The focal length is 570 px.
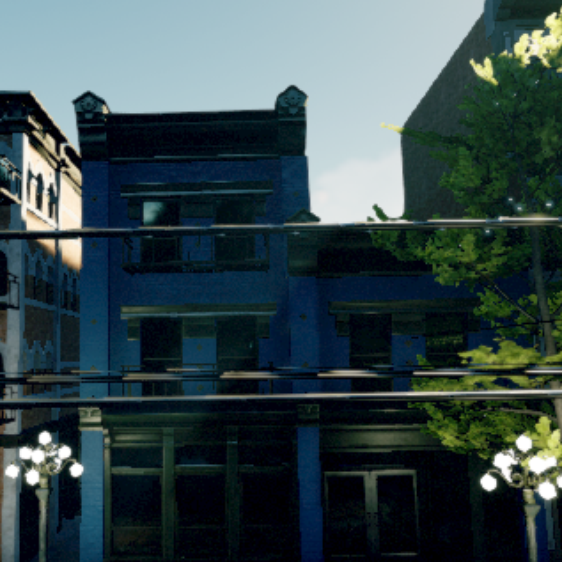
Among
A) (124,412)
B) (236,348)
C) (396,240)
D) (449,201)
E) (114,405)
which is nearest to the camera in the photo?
(114,405)

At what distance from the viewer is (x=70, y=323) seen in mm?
17991

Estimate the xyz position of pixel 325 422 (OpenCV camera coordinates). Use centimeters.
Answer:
(96, 329, 1325)

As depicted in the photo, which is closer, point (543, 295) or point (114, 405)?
point (114, 405)

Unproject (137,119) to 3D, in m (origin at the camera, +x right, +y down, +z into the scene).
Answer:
(-3.55, -3.92, 13.59)

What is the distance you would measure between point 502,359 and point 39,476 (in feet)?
27.9

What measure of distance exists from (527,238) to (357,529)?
7.92 metres

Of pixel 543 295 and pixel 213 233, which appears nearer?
pixel 213 233

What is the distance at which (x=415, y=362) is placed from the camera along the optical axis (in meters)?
13.9

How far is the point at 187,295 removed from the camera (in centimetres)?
1368

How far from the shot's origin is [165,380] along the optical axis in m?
3.70

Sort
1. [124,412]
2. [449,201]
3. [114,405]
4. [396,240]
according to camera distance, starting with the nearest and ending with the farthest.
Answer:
[114,405] < [396,240] < [124,412] < [449,201]

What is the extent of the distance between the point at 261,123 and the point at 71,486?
43.6ft

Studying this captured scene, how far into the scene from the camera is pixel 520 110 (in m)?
11.1

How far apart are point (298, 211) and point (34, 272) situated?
734cm

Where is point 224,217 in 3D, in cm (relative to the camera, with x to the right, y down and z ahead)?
(-148, -159, 1413)

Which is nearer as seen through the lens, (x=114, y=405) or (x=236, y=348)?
(x=114, y=405)

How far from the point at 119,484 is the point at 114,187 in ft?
23.7

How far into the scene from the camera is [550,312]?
10801 mm

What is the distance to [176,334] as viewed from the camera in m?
13.6

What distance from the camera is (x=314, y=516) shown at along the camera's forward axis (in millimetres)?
12899

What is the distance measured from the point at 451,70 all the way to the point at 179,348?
40.4ft

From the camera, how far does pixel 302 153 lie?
555 inches
